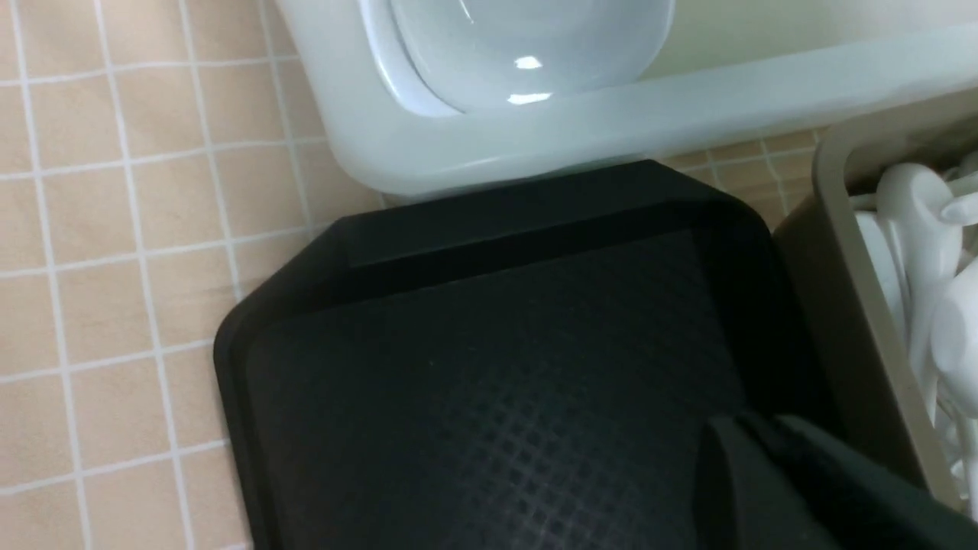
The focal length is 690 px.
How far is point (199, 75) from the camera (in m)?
0.36
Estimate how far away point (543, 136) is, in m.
0.23
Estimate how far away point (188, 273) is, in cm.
33.8
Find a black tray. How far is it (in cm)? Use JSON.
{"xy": [484, 361], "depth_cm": 35.9}
